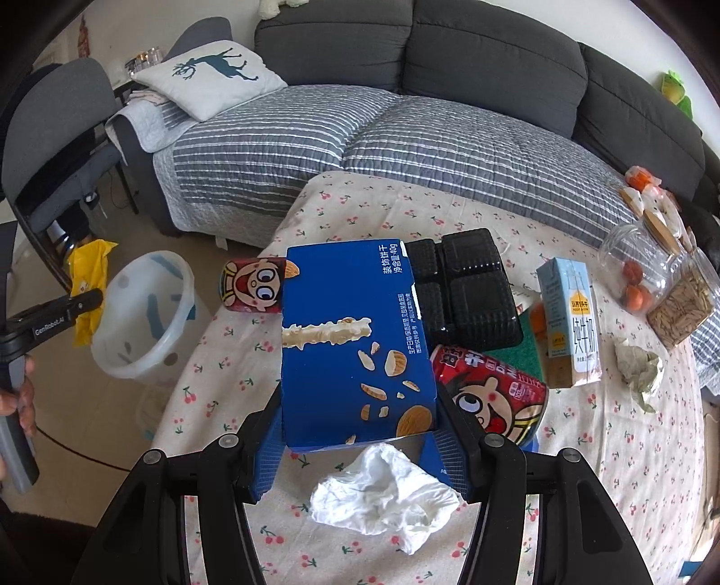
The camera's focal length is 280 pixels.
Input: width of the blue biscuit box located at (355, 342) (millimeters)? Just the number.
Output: 57
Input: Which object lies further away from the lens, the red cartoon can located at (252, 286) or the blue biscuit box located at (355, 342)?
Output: red cartoon can
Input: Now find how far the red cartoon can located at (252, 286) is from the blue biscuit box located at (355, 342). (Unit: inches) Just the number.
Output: 5.8
